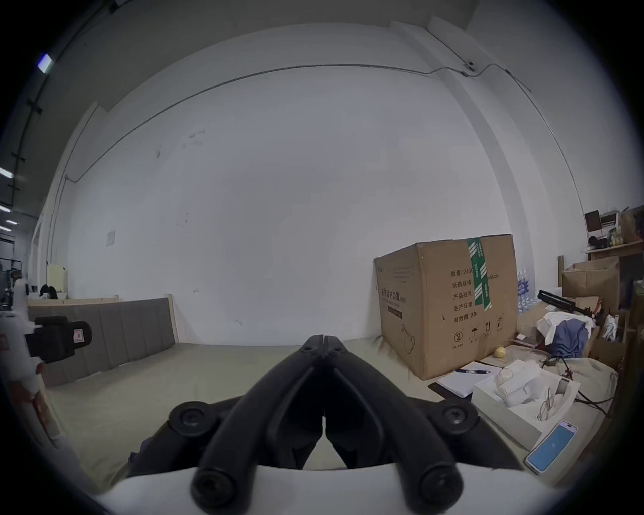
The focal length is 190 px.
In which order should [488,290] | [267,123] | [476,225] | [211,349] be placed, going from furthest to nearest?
[267,123] > [476,225] > [211,349] > [488,290]

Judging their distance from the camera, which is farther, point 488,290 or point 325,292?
point 325,292

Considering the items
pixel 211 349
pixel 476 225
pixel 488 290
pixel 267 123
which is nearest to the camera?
pixel 488 290

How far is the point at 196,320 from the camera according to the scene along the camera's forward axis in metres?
1.164

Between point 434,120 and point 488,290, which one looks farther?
point 434,120

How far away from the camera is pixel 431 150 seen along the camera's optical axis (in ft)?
4.117

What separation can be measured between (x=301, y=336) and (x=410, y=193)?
4.007ft

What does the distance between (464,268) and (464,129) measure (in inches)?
70.25

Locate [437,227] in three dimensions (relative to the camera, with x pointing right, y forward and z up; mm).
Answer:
(825, 1192, 217)

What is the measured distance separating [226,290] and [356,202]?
1057 mm

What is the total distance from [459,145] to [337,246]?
1526mm

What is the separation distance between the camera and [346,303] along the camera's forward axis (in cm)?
116.2

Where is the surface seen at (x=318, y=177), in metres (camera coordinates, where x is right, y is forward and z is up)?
(-0.021, 1.248, 0.557)

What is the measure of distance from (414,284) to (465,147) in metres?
1.659

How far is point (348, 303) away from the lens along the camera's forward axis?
1.163 metres

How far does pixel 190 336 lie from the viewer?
1.150 meters

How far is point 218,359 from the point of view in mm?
875

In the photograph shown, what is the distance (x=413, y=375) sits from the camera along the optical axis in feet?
1.905

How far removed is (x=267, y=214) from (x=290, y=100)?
1.143 meters

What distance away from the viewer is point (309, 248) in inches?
47.29

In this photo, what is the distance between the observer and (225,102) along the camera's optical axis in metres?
1.374

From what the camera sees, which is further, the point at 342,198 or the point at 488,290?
the point at 342,198

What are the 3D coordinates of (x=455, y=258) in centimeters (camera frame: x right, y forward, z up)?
(47.0, 56.4, -0.2)
